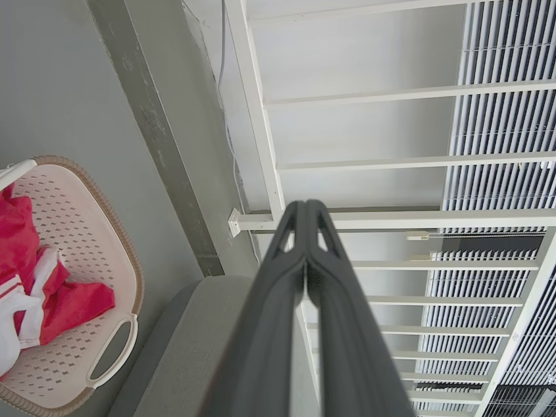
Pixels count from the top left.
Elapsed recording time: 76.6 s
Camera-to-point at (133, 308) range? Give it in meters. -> 0.509
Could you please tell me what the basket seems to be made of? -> The basket seems to be made of plastic.
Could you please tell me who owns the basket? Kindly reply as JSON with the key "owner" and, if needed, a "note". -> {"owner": null, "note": "I can't tell who owns the basket from the photo."}
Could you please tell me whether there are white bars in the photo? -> Yes, there are.
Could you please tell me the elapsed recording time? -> The elapsed recording time is 76.6 s.
